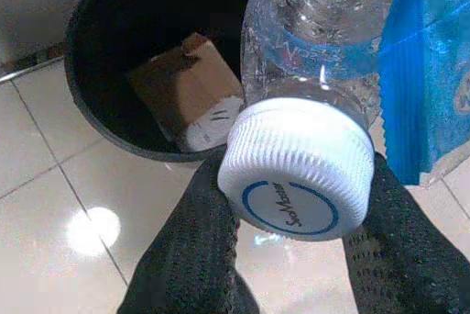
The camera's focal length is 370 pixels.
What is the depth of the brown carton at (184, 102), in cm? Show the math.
Real size ≈ 15.1 cm
Opposite edges: (156, 122), (231, 70)
Size in the image = sqrt((231 - 156)^2 + (122 - 70)^2) = 91 px
Depth = focal length * real size / size in the image = 370 * 15.1 / 91 = 61.4 cm
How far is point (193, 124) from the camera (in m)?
0.604
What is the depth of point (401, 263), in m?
0.061
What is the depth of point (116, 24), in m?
0.476
